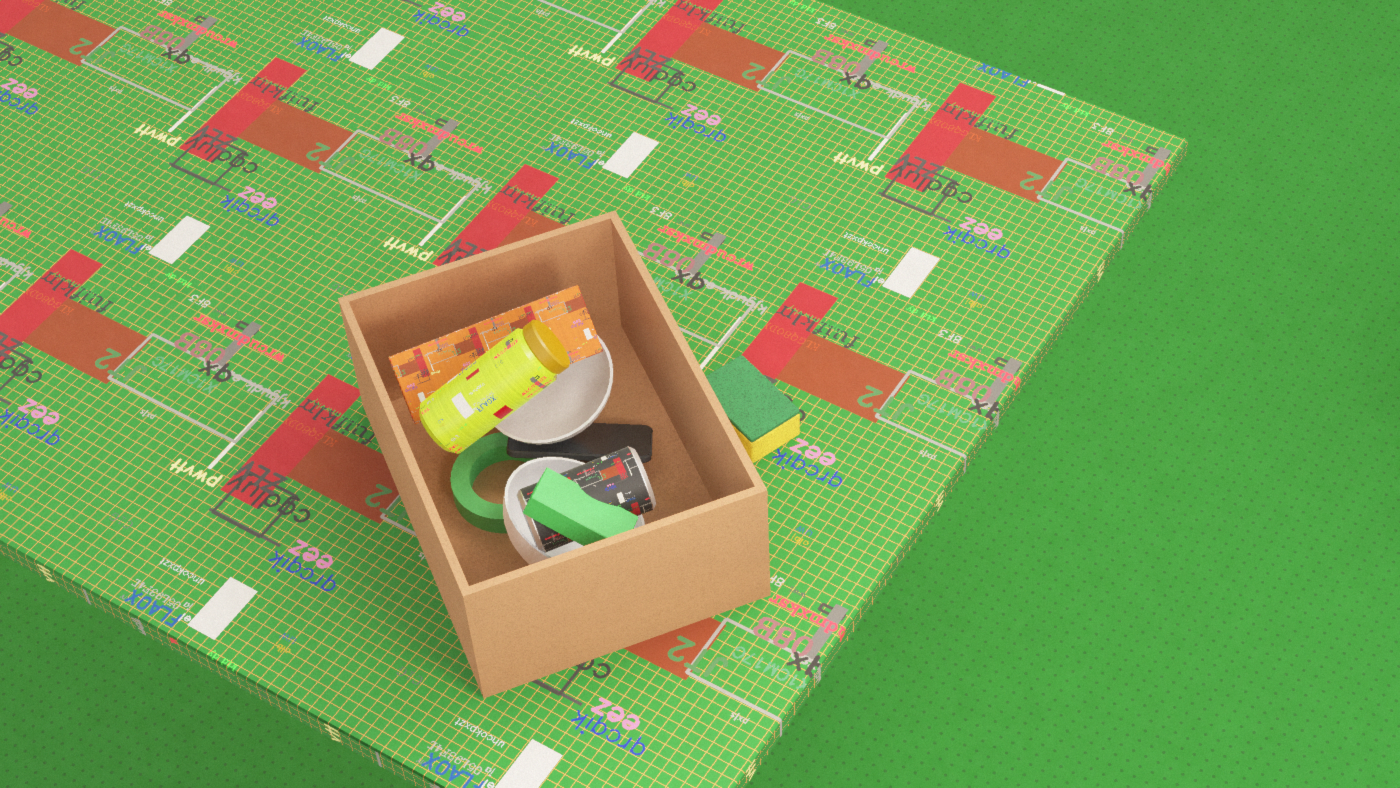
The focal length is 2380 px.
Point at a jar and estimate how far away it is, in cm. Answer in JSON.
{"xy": [493, 387], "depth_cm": 228.0}
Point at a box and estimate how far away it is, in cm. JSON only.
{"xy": [575, 511], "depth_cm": 224.7}
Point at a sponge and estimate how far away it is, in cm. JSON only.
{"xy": [754, 407], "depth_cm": 245.3}
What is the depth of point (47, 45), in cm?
292.2
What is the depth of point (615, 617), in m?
2.27
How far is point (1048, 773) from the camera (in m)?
3.24
